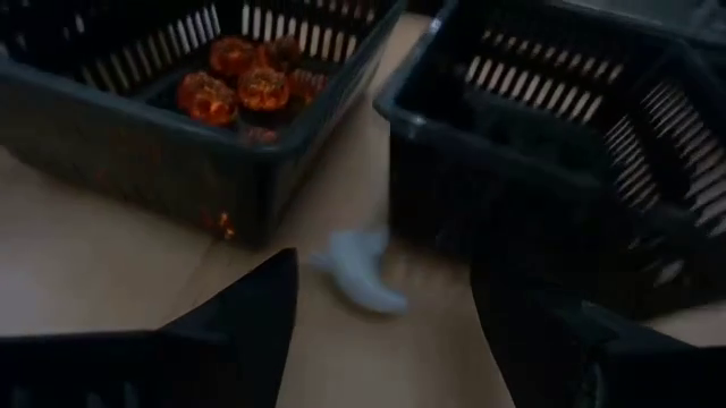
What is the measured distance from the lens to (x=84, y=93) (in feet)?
0.254

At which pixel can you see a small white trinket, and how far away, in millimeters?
(359,273), 107 millimeters

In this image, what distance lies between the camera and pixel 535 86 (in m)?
0.192

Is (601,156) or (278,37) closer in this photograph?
(601,156)

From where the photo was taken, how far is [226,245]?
4.63 inches

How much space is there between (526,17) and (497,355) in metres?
0.163

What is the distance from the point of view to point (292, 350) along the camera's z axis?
0.323 feet

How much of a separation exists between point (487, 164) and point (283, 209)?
0.063 meters

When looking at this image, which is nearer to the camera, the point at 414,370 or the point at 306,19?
the point at 414,370

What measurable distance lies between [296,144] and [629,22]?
6.93 inches

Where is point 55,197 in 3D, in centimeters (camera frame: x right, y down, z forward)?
(-10.2, -0.3, 11.9)

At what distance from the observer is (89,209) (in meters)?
0.118

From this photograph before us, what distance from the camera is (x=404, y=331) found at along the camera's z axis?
10.7 centimetres

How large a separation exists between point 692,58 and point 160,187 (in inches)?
8.17

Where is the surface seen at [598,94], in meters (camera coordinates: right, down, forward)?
(0.118, -0.057, 0.184)

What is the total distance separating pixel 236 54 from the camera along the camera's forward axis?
0.180 m

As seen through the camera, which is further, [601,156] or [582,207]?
[601,156]

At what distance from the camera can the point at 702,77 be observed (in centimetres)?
14.1
